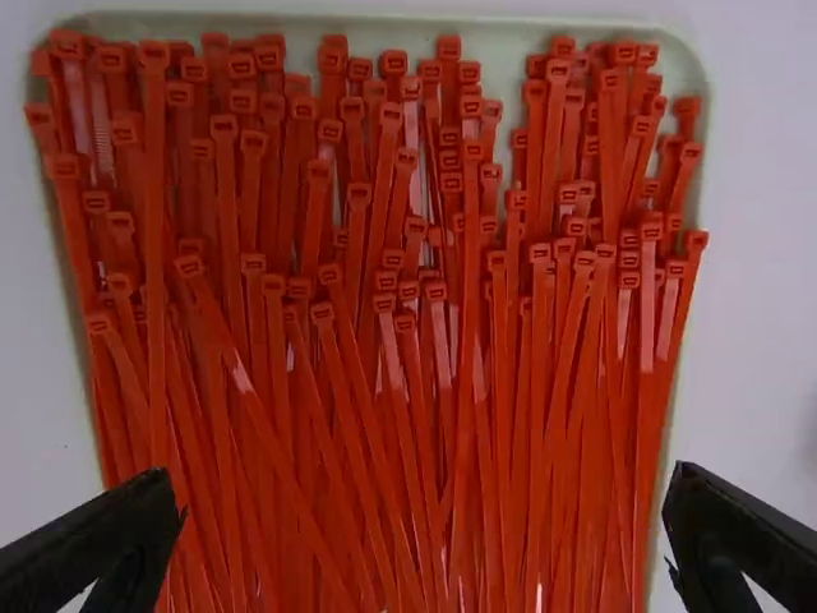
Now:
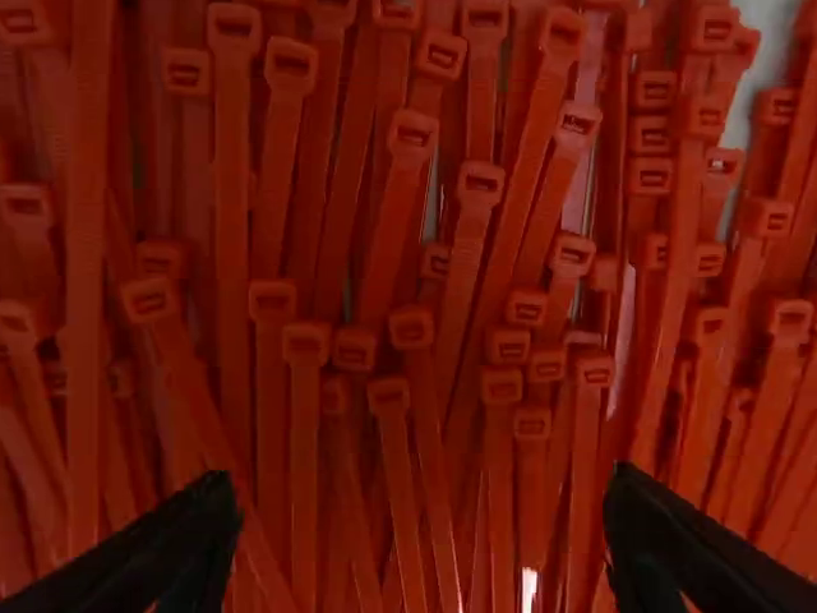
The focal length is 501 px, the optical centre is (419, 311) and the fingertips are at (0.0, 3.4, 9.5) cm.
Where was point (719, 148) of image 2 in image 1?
[492, 163]
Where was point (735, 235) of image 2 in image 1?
[506, 209]
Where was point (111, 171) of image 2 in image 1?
[164, 202]
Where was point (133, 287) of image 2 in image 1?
[180, 260]
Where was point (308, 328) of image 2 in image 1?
[274, 276]
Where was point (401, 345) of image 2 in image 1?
[325, 283]
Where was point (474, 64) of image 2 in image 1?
[350, 132]
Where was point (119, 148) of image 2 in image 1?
[167, 190]
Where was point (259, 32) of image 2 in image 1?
[236, 128]
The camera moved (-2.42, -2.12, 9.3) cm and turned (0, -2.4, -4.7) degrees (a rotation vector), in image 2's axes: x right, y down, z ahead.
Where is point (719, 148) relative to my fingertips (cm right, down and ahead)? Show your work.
In image 1: (492, 163)
Lens distortion: small
With the camera's turn undone = (492, 163) rotated by (0, 2.4, 4.7) degrees = (526, 169)
Disparity in x = 526 - 719 = -193 px
Pixels from centre = 526 - 419 = 107 px
Depth = (focal length * move right - pixels from centre * move ahead) / disparity = (501 * (-2.42) - 107 * 9.3) / (-193) = (-1212.42 - 995.1) / (-193) = -2207.52 / (-193) = 11.4 cm
Right of the camera = (x - centre x) * depth / focal length = (719 - 419) * 11.4 / 501 = 6.8 cm
Down from the camera = (y - centre y) * depth / focal length = (148 - 311) * 11.4 / 501 = -3.7 cm
Offset = (right, down, depth) - fingertips = (6.8, -3.7, 11.4) - (0.0, 3.4, 9.5) = (6.8, -7.1, 1.9) cm
Between the fingers? no
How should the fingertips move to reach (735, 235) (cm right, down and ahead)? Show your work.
In image 1: (506, 209)
Lens distortion: small
With the camera's turn undone = (506, 209) rotated by (0, 2.4, 4.7) degrees = (536, 217)
Disparity in x = 536 - 735 = -199 px
Pixels from centre = 536 - 419 = 117 px
Depth = (focal length * move right - pixels from centre * move ahead) / disparity = (501 * (-2.42) - 117 * 9.3) / (-199) = (-1212.42 - 1088.1) / (-199) = -2300.52 / (-199) = 11.6 cm
Right of the camera = (x - centre x) * depth / focal length = (735 - 419) * 11.6 / 501 = 7.3 cm
Down from the camera = (y - centre y) * depth / focal length = (235 - 311) * 11.6 / 501 = -1.8 cm
Offset = (right, down, depth) - fingertips = (7.3, -1.8, 11.6) - (0.0, 3.4, 9.5) = (7.3, -5.2, 2.1) cm
Between the fingers? no
